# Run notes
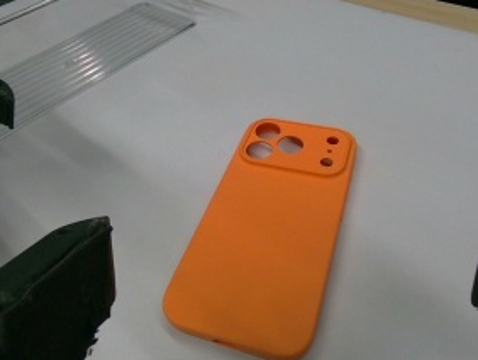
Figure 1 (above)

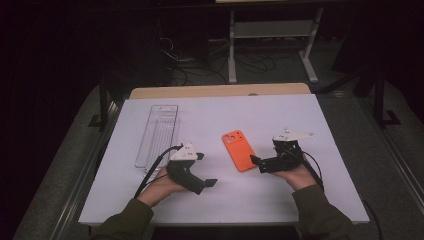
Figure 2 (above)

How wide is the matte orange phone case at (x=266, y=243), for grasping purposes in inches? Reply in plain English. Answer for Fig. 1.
I'd say 2.9 inches.

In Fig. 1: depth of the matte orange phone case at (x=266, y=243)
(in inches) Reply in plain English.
About 7.6 inches.

